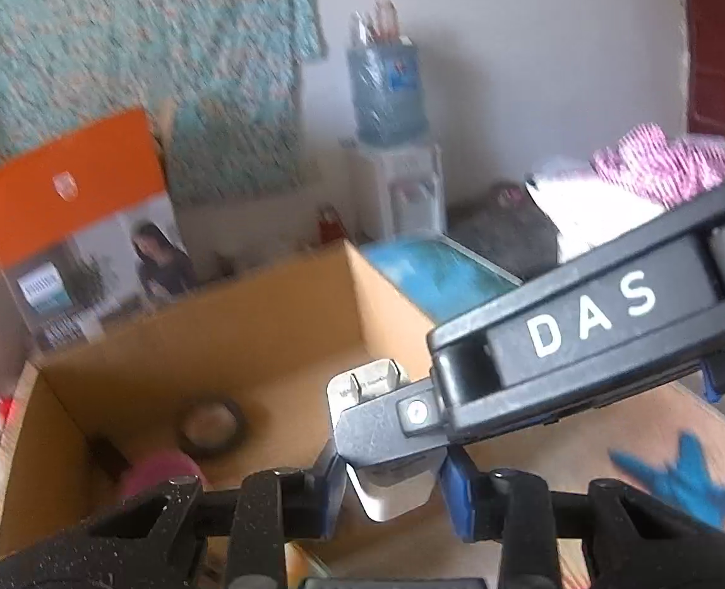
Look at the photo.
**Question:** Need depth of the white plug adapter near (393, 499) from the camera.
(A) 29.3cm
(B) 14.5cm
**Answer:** (B)

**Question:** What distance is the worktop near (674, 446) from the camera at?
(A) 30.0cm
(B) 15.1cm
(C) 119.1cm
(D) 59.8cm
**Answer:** (A)

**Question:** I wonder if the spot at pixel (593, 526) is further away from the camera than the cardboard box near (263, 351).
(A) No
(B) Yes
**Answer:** (A)

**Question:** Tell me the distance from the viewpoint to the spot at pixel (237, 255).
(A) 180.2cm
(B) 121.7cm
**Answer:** (A)

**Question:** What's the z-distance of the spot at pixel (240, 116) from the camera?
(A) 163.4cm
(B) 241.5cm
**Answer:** (A)

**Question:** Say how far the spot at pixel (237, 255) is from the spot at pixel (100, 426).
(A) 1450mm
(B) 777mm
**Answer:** (A)

